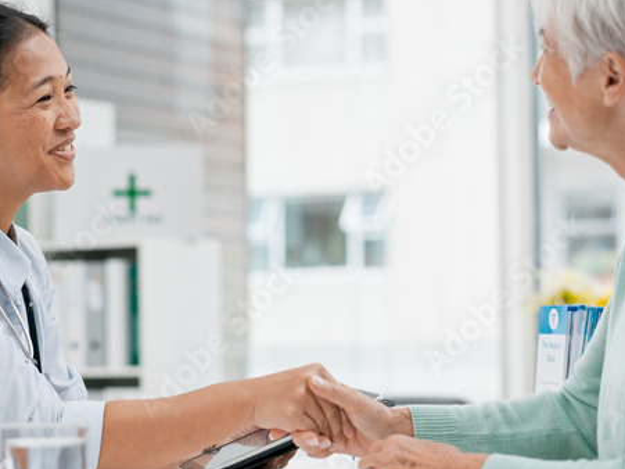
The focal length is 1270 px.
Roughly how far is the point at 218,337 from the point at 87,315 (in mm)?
482

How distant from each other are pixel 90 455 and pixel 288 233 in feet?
10.9

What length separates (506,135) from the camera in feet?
14.8

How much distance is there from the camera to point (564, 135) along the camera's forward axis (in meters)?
1.58

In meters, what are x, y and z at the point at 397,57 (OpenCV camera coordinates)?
(0.32, -0.66, 4.74)

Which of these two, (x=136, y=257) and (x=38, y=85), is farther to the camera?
(x=136, y=257)

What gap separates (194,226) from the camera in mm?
4538

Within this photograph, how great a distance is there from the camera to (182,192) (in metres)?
4.54

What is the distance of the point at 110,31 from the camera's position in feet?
17.5

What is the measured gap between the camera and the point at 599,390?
169 cm

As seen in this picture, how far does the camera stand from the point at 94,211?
180 inches

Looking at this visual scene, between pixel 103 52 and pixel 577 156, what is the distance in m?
2.06

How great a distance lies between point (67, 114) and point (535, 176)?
9.02 feet

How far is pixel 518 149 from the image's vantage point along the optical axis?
453 centimetres

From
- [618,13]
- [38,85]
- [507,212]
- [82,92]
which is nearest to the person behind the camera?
[618,13]

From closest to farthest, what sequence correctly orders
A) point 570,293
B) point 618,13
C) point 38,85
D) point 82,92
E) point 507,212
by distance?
point 618,13 → point 38,85 → point 570,293 → point 507,212 → point 82,92

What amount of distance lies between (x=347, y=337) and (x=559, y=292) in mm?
1128

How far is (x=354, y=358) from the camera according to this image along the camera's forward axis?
15.7ft

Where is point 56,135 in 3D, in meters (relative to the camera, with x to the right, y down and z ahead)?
(-0.41, -0.16, 2.05)

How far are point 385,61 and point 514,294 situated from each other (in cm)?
100

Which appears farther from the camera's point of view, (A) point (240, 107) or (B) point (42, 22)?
(A) point (240, 107)

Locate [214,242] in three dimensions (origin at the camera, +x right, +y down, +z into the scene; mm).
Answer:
(-359, 28, 4668)

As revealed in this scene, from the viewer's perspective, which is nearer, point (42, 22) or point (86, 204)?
point (42, 22)
